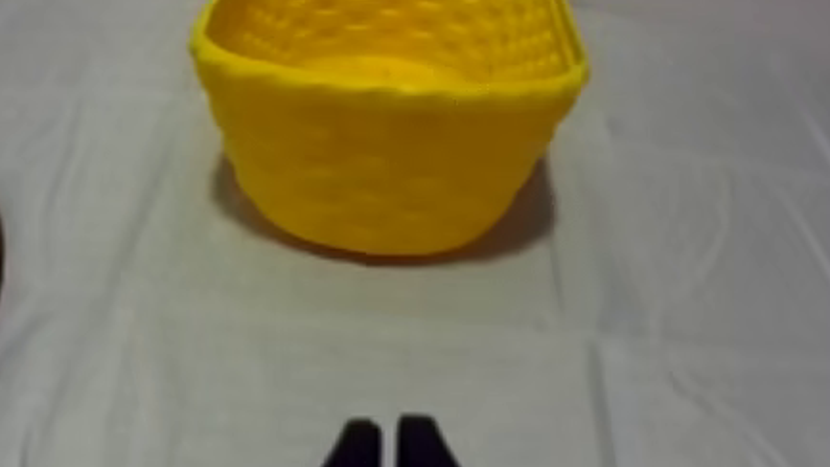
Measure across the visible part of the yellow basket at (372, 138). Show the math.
Real span ~ 15.6 cm
Edges: (209, 98), (574, 98)
Span in pixels = 574 - 209 = 365 px
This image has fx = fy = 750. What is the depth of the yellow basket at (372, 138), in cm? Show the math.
Distance = focal length * real span / span in pixels = 750 * 15.6 / 365 = 32.1 cm
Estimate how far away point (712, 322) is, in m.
0.367
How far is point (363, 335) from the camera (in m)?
0.335
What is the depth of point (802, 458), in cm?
31.5
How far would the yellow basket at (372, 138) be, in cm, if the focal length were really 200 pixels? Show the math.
Distance = focal length * real span / span in pixels = 200 * 15.6 / 365 = 8.5 cm
